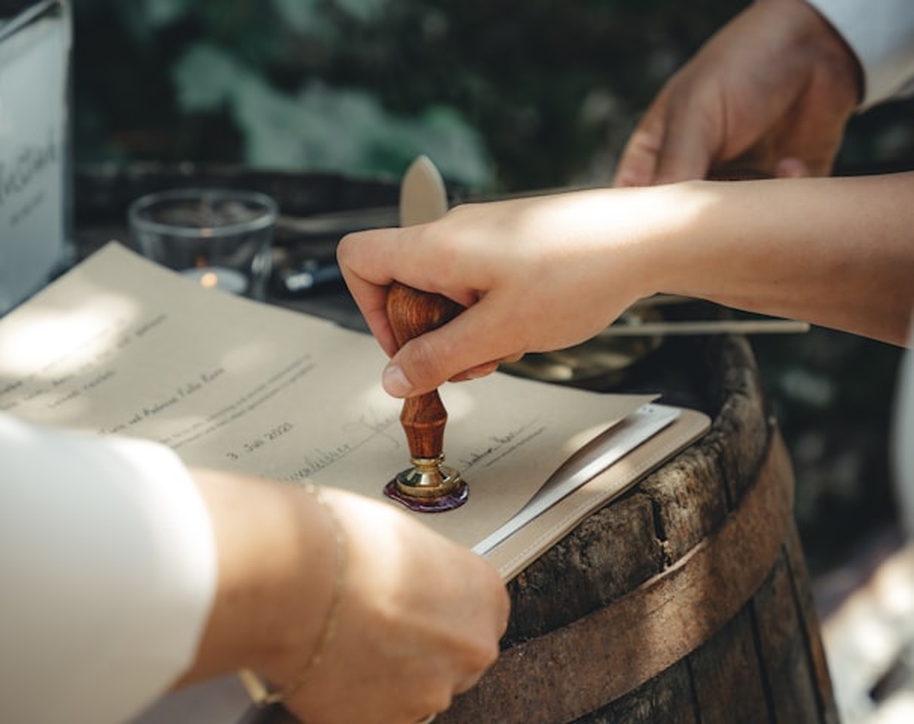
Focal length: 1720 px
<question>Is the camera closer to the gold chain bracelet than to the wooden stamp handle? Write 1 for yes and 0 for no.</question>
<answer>1</answer>
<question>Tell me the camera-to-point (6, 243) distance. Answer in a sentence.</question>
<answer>The distance from the camera to point (6, 243) is 82.7 cm.</answer>
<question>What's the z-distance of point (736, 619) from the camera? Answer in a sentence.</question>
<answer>Along the camera's viewing axis, point (736, 619) is 68.9 cm out.</answer>
